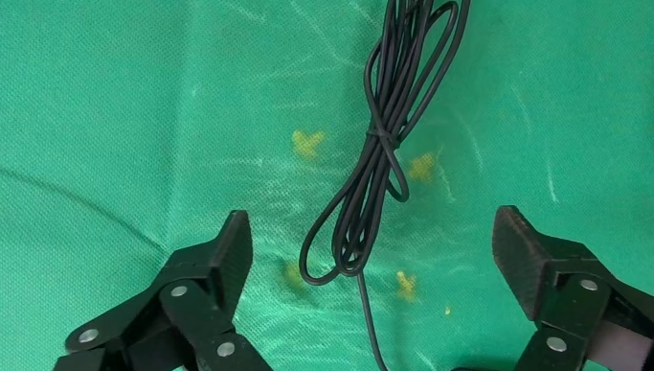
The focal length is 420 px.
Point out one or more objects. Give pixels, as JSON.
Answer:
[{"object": "thin cord", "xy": [378, 150]}]

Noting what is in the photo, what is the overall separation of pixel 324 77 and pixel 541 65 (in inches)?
4.16

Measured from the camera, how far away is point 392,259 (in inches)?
7.69

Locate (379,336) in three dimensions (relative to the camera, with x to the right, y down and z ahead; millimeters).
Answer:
(26, 73, 198)

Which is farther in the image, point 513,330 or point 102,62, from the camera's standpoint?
point 513,330

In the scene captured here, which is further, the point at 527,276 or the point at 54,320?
the point at 54,320

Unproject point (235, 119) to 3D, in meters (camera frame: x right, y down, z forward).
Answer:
(-0.038, -0.028, 0.179)

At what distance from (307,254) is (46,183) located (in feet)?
0.362

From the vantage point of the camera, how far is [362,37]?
184mm

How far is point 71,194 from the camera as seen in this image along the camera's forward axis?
17.4cm

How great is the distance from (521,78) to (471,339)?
0.431 ft

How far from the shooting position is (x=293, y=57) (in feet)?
0.592

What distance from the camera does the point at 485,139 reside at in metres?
0.197

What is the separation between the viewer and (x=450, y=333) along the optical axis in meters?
0.204

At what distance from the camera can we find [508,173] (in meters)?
0.200

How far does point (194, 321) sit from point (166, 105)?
0.110m

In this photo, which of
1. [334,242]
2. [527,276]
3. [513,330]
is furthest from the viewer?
[513,330]

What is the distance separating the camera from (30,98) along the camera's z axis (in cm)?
16.9
